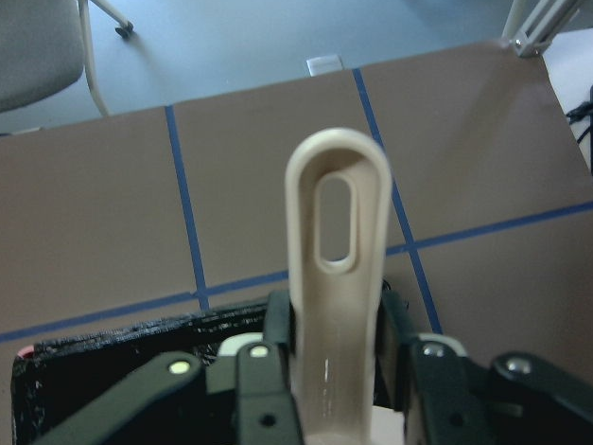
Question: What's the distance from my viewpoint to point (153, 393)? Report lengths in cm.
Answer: around 9.2 cm

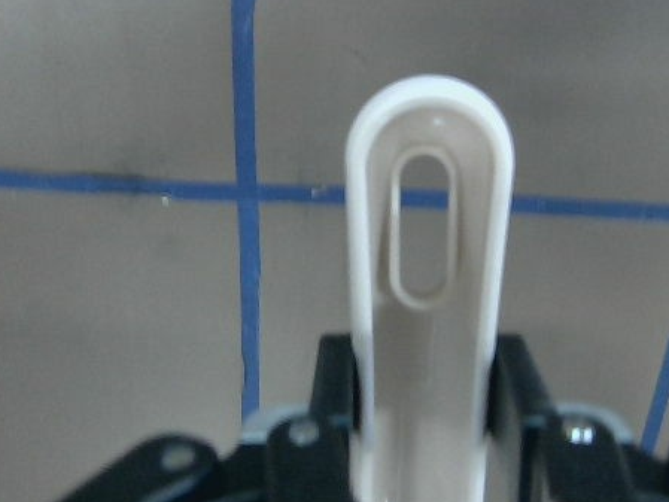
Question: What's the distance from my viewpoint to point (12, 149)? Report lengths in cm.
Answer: around 32.2 cm

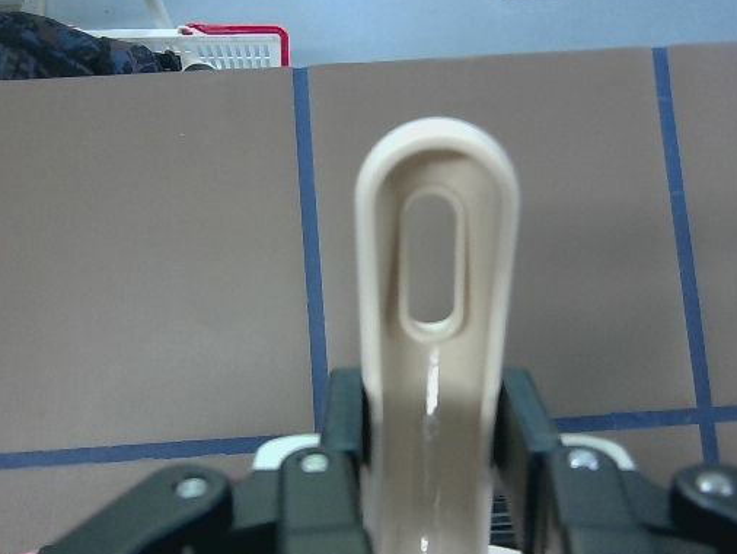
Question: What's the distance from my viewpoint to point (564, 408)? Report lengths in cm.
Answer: around 41.1 cm

